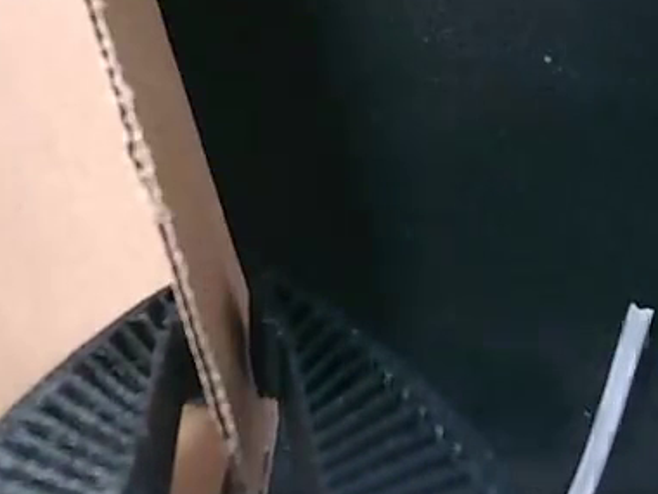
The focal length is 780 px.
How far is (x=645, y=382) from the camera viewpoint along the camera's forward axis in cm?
14.5

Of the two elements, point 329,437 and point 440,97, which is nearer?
point 329,437

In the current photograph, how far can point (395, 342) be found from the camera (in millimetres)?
146

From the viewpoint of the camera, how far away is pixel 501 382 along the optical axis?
146 mm

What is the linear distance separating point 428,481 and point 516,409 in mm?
59

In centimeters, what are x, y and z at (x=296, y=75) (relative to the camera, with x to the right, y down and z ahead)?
(-0.6, -3.1, 13.9)

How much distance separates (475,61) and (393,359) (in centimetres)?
5.7

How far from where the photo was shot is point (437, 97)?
139mm

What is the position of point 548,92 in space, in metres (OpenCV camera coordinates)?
(0.038, -0.027, 0.137)

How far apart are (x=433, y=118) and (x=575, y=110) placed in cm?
2.4

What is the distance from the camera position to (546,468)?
0.148 meters

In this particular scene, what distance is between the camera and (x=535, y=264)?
0.142 m

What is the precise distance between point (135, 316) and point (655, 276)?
3.51 inches

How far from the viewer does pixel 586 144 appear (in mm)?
138

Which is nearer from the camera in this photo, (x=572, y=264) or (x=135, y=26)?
(x=135, y=26)

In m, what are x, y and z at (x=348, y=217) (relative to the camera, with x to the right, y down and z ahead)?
(0.004, -0.005, 0.143)

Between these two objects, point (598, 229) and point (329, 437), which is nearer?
point (329, 437)

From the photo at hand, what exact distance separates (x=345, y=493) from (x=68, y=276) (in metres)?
0.078

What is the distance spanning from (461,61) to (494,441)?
0.069 m

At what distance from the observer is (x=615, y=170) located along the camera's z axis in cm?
13.9

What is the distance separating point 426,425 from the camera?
10.0 cm
